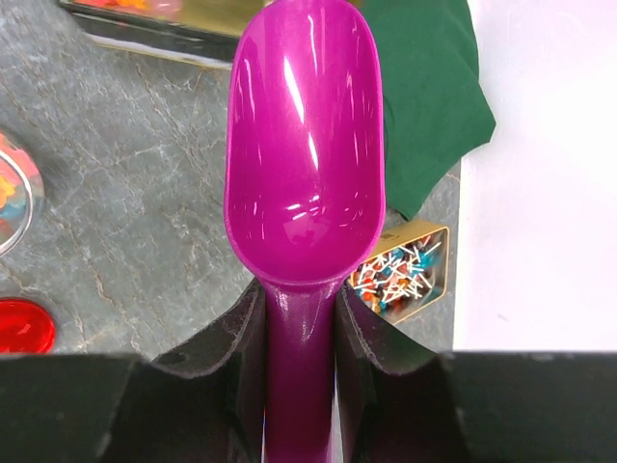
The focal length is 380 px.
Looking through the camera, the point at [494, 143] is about 57 cm away.
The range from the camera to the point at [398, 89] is 45 cm.
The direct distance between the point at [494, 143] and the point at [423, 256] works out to 20 cm.
